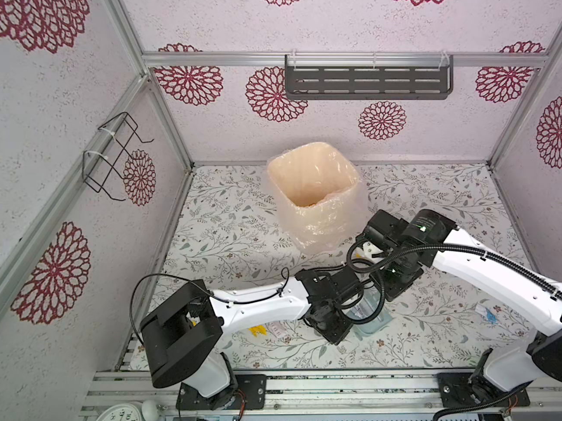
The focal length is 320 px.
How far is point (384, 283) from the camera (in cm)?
64.2
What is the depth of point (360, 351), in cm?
81.9
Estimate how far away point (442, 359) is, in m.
0.81
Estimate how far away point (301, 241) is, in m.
0.85
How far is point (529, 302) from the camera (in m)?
0.44
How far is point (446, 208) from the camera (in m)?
1.11
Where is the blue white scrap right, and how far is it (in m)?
(483, 311), 0.869 m
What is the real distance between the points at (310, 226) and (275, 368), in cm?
36.0
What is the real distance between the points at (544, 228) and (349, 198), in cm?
66.2
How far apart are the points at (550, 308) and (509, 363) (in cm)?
20.8
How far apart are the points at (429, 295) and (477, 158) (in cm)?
64.1
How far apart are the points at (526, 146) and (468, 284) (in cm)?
52.4
